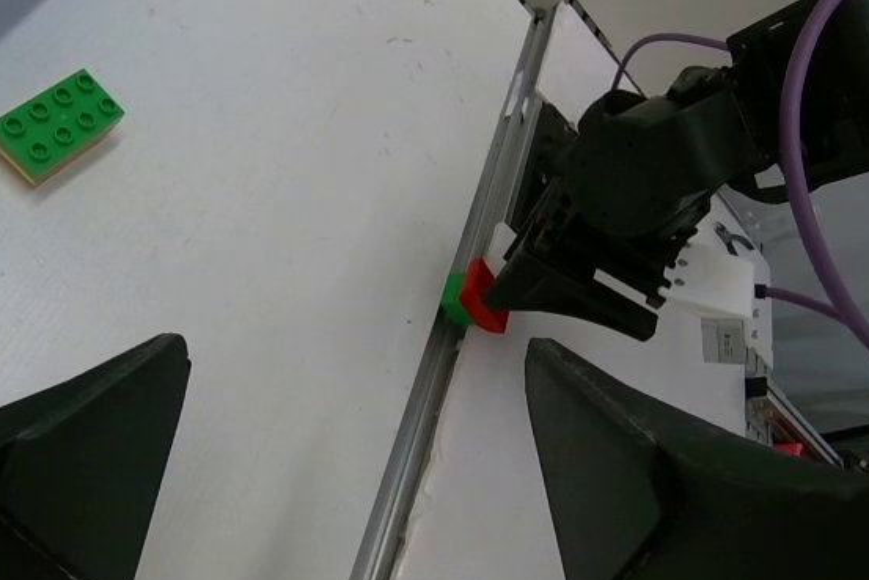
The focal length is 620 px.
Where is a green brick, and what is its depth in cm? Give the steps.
Pixel: (43, 134)
Opposite edges: (7, 159), (104, 91)
Span in the image = √((104 − 7)² + (159 − 91)²) = 118 px
True span ≈ 6.4 cm
Distance = focal length × true span ÷ span in the image = 620 × 6.4 ÷ 118 = 33.6 cm
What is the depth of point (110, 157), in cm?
36.3
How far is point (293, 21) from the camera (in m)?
0.49
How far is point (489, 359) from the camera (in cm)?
52.1
